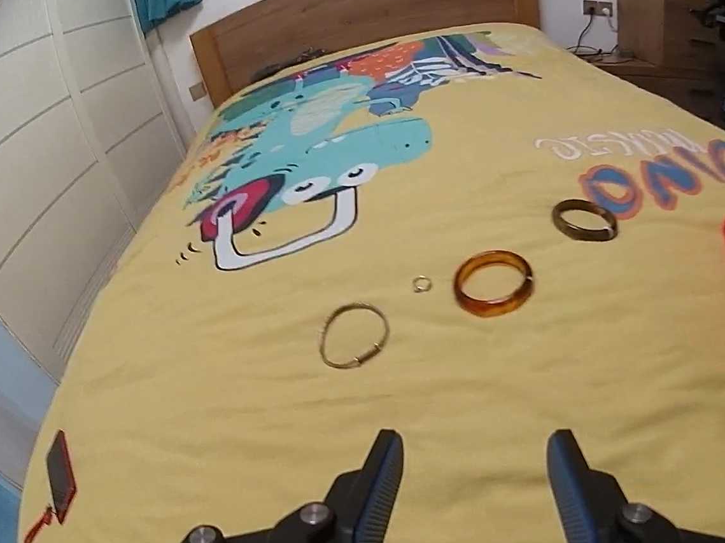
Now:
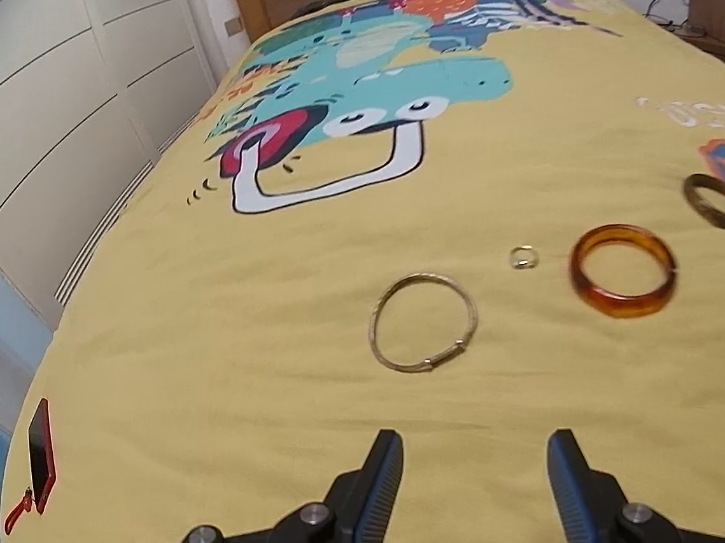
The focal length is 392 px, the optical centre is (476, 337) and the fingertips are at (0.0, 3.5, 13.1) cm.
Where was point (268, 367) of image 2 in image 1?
[252, 375]
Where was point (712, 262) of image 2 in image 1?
[568, 267]
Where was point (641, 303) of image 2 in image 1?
[504, 304]
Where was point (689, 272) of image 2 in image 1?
[546, 277]
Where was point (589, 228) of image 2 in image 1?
[468, 257]
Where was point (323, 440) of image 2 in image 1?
[291, 418]
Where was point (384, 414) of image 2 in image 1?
[330, 396]
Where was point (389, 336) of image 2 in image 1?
[332, 345]
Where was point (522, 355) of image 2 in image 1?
[418, 348]
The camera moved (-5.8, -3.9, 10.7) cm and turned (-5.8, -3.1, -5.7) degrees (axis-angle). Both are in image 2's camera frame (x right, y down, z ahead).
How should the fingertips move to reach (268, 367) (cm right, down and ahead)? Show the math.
Same point in image 1: (252, 375)
Lens distortion: large, but it has little effect on this depth
With the camera's turn undone = (252, 375) rotated by (5.8, 3.1, 5.7) degrees = (279, 314)
Shift in y = 314 - 367 = -53 px
Pixels from centre = 314 - 337 = -23 px
Depth = (focal length · move down - pixels from centre · move ahead) / shift = (392 · (-3.9) - (-23) · 10.7) / (-53) = (-1528.8 - (-246.1)) / (-53) = -1282.7 / (-53) = 24.2 cm
Right of the camera ≈ -14.2 cm
Down from the camera ≈ 2.0 cm
Offset = (right, down, depth) - fingertips = (-14.2, 2.0, 24.2) - (0.0, 3.5, 13.1) = (-14.2, -1.5, 11.1) cm
Between the fingers? no
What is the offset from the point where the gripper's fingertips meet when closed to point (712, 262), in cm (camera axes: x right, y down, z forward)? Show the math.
Same point in image 1: (568, 267)
Lens distortion: too large to triangulate
Depth by eye ≈ 24.8 cm
Right of the camera ≈ 17.5 cm
Down from the camera ≈ -5.5 cm
Offset = (right, down, depth) - fingertips = (17.5, -5.5, 24.8) - (0.0, 3.5, 13.1) = (17.5, -9.0, 11.7) cm
Between the fingers? no
